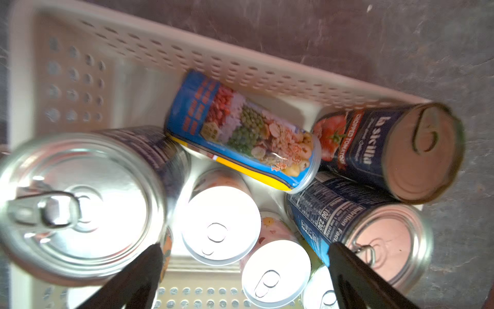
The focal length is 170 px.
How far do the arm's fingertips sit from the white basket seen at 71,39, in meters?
around 0.183 m

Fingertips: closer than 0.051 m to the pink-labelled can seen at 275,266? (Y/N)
N

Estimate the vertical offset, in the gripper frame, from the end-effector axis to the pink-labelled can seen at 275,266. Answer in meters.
down 0.085 m

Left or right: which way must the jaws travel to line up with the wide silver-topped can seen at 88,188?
left

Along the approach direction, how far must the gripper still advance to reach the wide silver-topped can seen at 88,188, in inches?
around 0.6 in

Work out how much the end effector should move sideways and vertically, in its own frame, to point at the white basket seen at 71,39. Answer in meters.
left 0.127 m, then up 0.101 m

